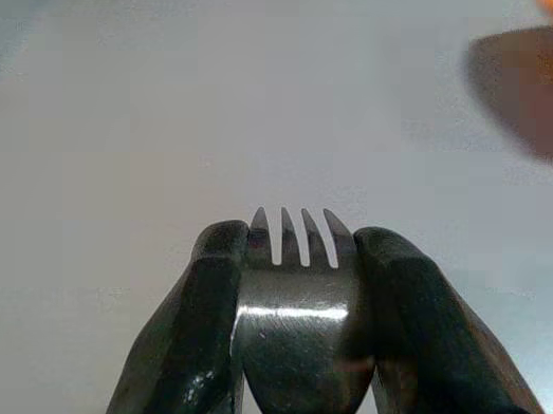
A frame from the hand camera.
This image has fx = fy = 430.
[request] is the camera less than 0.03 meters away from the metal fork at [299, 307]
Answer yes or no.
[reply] No
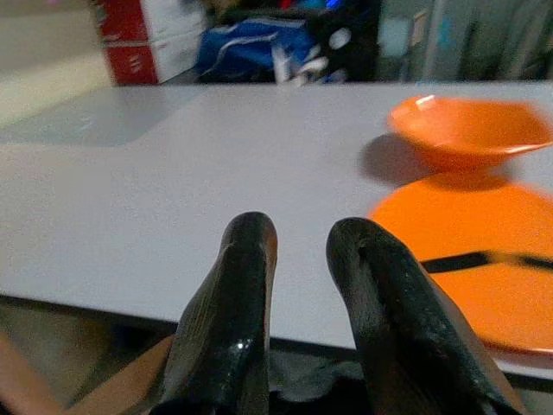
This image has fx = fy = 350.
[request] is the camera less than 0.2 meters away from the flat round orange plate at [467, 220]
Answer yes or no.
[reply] No
